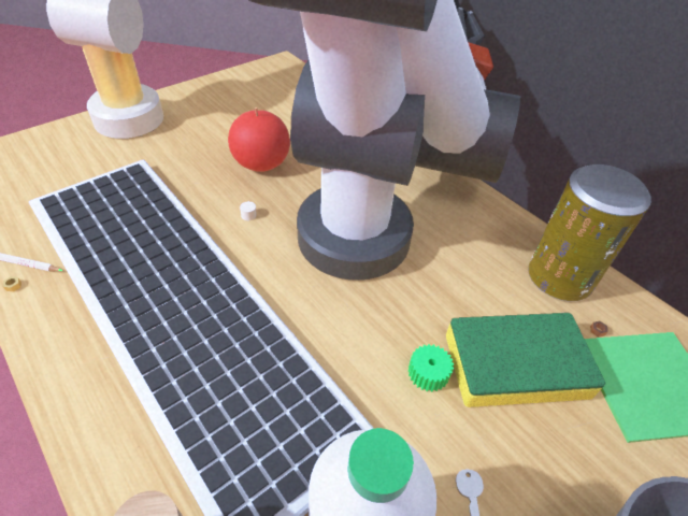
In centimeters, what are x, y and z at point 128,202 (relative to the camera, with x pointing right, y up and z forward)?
(-23.4, 6.0, 53.6)

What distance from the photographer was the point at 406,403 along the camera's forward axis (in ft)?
1.33

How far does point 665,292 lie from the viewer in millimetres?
661

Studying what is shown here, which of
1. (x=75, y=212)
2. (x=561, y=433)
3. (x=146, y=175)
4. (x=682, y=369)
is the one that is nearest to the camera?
(x=561, y=433)

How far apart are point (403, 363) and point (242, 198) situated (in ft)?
0.89

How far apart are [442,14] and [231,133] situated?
31.9cm

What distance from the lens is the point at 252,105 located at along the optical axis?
2.315ft

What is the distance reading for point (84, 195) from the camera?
53.6 cm

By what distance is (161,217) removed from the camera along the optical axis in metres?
0.52

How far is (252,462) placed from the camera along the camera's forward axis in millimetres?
352

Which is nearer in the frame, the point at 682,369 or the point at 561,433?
the point at 561,433

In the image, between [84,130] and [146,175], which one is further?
[84,130]

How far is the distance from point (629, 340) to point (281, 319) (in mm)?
319

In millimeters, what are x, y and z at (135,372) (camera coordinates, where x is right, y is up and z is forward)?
(-168, -93, 399)

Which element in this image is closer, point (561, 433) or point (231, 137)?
point (561, 433)

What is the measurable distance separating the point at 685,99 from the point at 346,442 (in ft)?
1.77

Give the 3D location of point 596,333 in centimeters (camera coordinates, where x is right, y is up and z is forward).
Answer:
(23.4, -7.0, 45.8)

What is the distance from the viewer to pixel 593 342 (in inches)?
17.69

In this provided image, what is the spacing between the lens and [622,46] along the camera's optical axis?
56.8cm

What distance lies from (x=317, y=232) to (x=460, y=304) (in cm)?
15.6

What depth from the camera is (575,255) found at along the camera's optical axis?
43.9 centimetres

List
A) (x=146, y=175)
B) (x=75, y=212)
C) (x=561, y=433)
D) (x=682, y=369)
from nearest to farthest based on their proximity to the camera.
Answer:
1. (x=561, y=433)
2. (x=682, y=369)
3. (x=75, y=212)
4. (x=146, y=175)

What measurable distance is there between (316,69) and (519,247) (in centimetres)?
31.1
